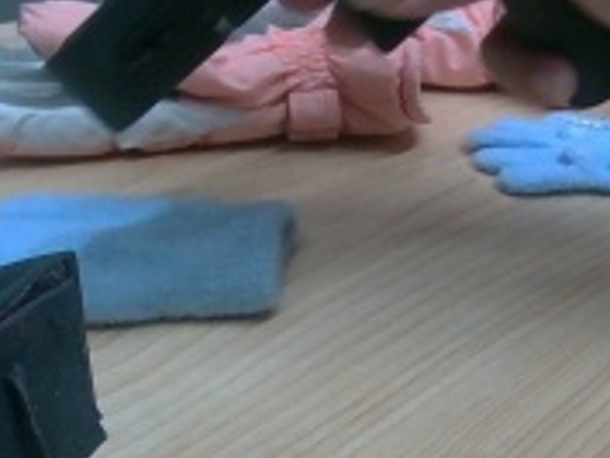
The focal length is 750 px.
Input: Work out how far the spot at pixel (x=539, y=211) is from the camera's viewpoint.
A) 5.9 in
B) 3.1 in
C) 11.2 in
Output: C)
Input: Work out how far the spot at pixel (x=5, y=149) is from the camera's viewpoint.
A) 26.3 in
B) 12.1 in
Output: B)
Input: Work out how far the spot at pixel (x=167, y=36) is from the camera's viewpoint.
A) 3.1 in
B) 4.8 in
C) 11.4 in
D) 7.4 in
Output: D)
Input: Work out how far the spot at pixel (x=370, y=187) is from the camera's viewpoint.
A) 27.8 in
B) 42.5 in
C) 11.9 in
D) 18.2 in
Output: C)
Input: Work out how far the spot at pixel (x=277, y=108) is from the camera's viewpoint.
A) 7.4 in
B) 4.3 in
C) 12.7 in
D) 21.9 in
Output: C)
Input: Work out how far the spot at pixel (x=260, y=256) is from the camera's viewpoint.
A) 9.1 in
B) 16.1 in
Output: A)
